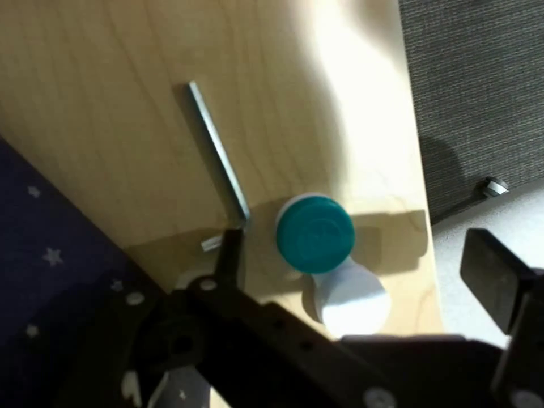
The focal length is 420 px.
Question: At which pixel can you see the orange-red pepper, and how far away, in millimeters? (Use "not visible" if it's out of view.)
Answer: not visible

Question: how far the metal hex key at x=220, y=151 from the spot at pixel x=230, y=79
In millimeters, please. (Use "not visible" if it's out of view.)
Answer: About 26 millimetres.

